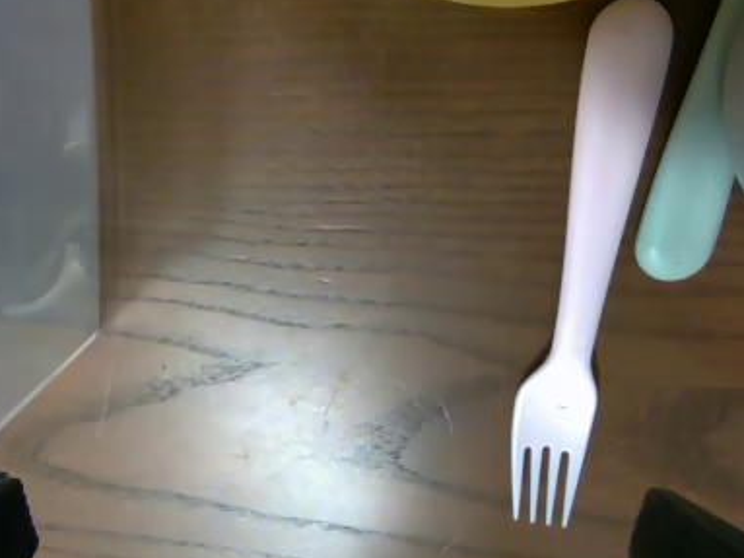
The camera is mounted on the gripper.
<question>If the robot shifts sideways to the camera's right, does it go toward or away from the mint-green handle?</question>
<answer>toward</answer>
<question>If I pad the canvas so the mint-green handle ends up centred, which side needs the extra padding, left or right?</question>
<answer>right</answer>
